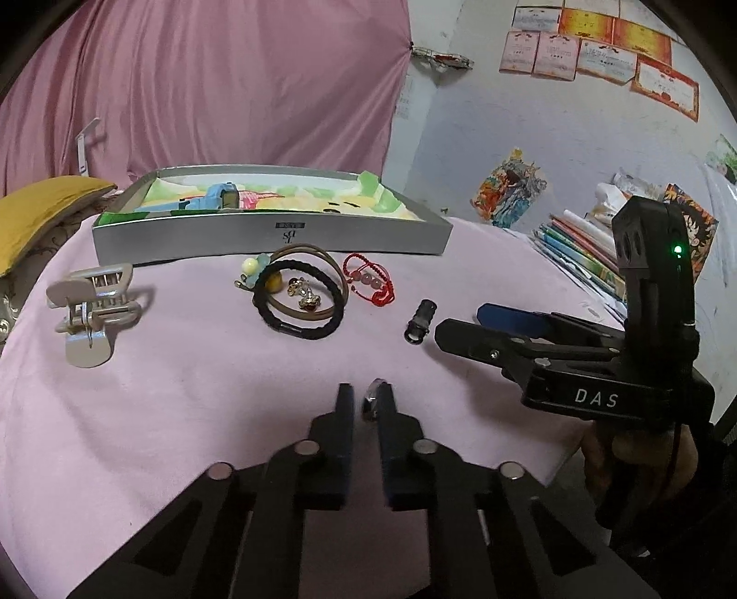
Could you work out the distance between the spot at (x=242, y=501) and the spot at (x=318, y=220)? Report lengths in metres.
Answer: 0.200
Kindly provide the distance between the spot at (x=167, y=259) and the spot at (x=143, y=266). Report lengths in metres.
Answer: 0.023
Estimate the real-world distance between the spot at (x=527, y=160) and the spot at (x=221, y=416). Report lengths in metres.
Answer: 1.250
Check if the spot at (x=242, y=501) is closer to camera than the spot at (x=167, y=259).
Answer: yes
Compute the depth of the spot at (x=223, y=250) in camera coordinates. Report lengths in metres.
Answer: 0.196
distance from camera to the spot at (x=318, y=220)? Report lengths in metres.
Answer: 0.214
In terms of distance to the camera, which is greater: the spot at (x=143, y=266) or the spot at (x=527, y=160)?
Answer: spot at (x=527, y=160)
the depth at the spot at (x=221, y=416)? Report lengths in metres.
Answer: 0.106
